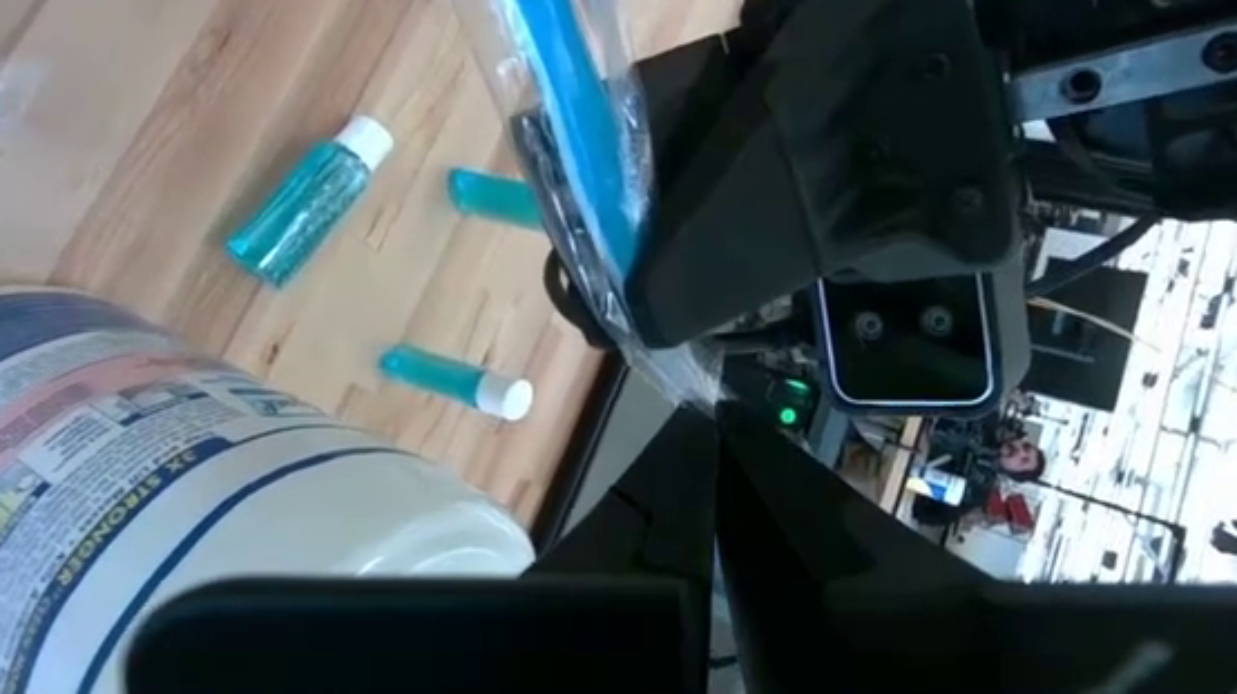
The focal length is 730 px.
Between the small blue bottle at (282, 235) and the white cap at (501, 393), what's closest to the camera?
small blue bottle
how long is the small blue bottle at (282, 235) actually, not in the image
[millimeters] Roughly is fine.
91
